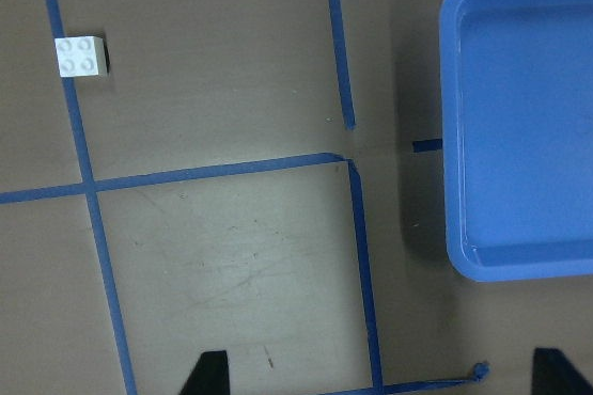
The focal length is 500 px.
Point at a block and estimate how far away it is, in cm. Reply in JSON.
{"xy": [81, 58], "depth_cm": 41.4}
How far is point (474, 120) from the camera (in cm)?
45.2
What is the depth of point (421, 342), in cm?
48.9
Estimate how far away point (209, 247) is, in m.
0.464
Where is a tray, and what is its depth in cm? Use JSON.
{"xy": [563, 58], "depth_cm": 44.6}
